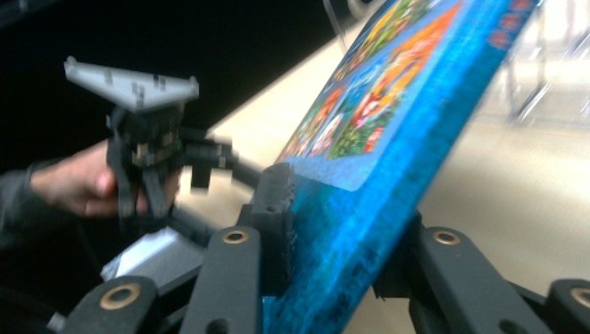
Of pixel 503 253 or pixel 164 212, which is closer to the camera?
pixel 503 253

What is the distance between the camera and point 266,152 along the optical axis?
15.64 inches

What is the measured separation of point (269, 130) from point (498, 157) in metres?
0.297

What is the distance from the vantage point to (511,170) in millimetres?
210

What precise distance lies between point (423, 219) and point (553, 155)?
0.097m

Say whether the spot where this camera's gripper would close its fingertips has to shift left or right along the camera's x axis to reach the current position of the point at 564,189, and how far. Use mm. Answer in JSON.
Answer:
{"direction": "right", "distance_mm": 156}

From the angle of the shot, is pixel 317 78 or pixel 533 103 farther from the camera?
pixel 317 78

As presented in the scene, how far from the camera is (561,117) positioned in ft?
0.738

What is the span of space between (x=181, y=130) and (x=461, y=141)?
247mm

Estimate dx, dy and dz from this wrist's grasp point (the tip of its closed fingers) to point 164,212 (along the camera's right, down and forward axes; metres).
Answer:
(-0.097, 0.024, 0.093)

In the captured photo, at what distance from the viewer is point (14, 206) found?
0.281 meters

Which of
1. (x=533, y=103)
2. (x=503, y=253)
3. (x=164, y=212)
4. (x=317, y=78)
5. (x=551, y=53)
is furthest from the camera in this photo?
(x=317, y=78)

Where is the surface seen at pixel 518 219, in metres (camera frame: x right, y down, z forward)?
(0.136, 0.032, 0.183)

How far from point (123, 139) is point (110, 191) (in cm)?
4.5

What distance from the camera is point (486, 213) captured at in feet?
0.638

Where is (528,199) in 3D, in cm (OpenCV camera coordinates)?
(14.7, 2.1, 18.9)

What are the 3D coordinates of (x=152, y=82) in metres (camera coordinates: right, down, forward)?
(-0.108, -0.064, 0.229)

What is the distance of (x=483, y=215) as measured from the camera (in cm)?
19.5

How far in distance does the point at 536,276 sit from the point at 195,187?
0.865ft

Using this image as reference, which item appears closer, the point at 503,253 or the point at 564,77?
the point at 503,253

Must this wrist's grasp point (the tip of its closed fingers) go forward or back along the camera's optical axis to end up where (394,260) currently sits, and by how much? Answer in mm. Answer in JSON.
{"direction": "back", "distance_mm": 38}

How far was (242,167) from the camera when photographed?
28.0 cm

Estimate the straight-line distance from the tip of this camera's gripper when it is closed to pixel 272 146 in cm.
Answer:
29.4

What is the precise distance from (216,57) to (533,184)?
1.045 m

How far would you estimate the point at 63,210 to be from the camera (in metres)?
0.295

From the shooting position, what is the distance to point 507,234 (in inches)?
7.03

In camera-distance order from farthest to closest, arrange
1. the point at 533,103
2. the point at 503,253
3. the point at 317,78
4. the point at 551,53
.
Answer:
the point at 317,78 > the point at 551,53 > the point at 533,103 > the point at 503,253
